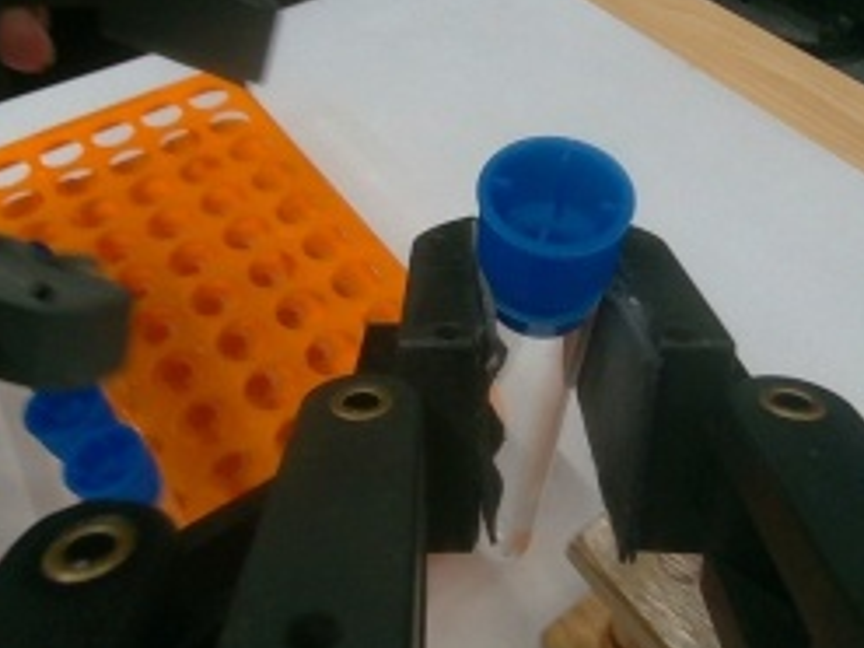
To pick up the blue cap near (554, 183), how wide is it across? 0.5 inches
